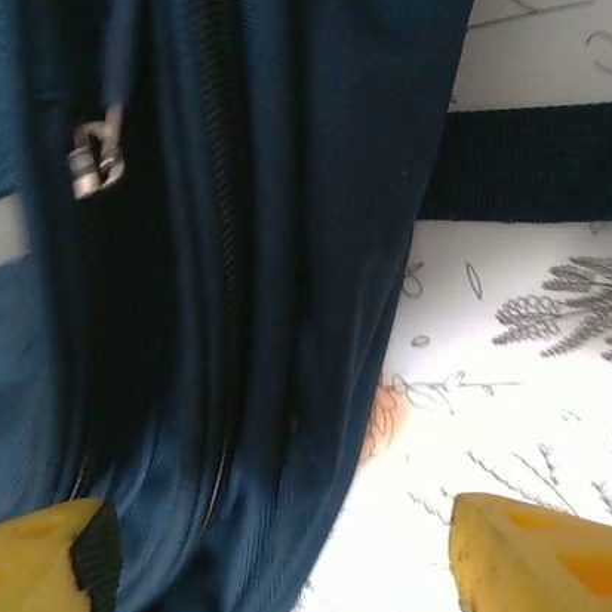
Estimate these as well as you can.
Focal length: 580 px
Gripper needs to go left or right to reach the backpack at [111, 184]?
Left.
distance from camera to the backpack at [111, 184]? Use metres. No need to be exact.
0.10 m.
